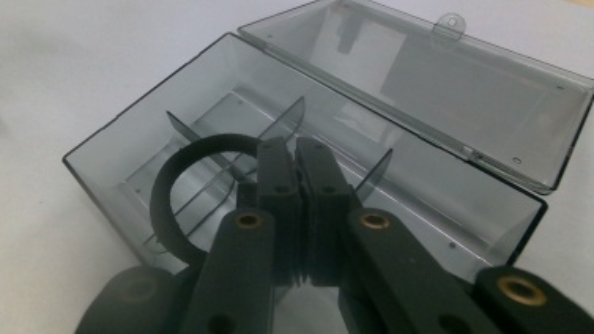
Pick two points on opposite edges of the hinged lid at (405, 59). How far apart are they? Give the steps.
Physical span ≈ 20.2 cm
Endpoints: (299, 8), (574, 142)
Span in the image = √((574 - 299)² + (142 - 8)²) = 306 px
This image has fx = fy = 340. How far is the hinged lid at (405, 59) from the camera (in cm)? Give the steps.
Distance = focal length × physical span / span in the image = 340 × 20.2 / 306 = 22.4 cm
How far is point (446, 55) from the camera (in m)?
0.230
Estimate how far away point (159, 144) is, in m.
0.220
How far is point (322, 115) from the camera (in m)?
0.200
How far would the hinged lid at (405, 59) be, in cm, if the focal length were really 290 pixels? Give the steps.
Distance = focal length × physical span / span in the image = 290 × 20.2 / 306 = 19.1 cm
